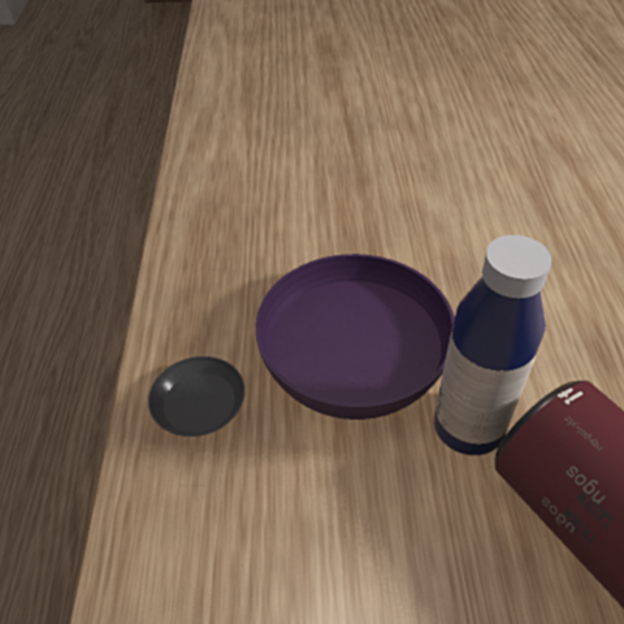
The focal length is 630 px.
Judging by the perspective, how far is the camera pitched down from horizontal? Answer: 48°
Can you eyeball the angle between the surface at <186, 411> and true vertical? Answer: 90°
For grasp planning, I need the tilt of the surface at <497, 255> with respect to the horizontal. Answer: 0°
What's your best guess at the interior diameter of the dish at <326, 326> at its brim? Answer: 13.2 cm
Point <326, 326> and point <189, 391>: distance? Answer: 10.8 cm
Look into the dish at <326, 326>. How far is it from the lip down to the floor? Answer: 2.2 cm
